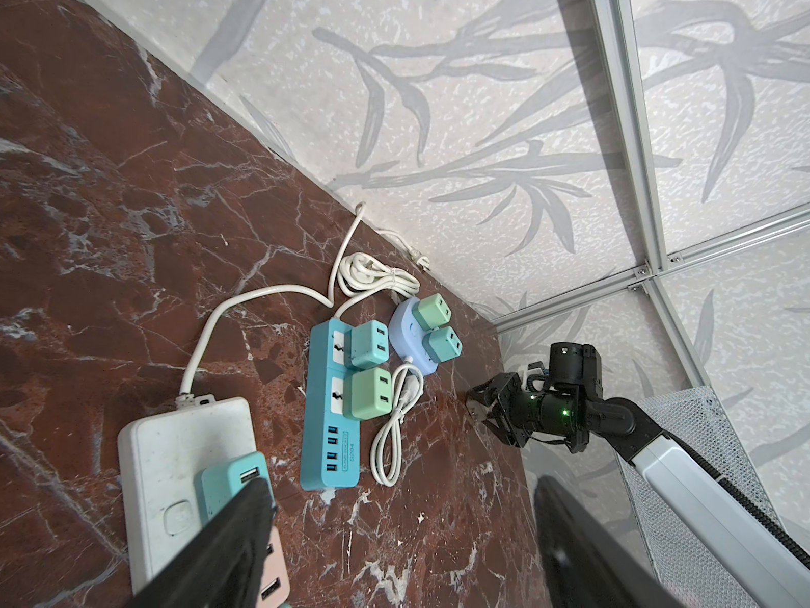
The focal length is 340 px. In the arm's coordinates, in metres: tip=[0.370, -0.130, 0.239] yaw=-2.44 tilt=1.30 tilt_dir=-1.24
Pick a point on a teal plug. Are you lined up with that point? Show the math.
Teal plug: pixel (443, 345)
Where the gripper would land if lowered straight down: (94, 544)
Error right in the image ≈ 0.306 m
Error up in the image ≈ 0.240 m
Image right, in the arm's axes = (cos(yaw), sin(yaw)) = (cos(-2.44), sin(-2.44)) = (-0.764, -0.645)
Image up, in the arm's axes = (-sin(yaw), cos(yaw)) = (0.645, -0.764)
Move = error right × image right + error up × image up = 0.306 × (-0.764, -0.645) + 0.240 × (0.645, -0.764) = (-0.079, -0.381) m
New position = tip + move = (0.370, -0.130) + (-0.079, -0.381) = (0.291, -0.511) m
Distance to move = √((-0.079)² + (-0.381)²) = 0.389 m
Lined up (within 0.02 m)? 0.389 ≥ 0.02, so no
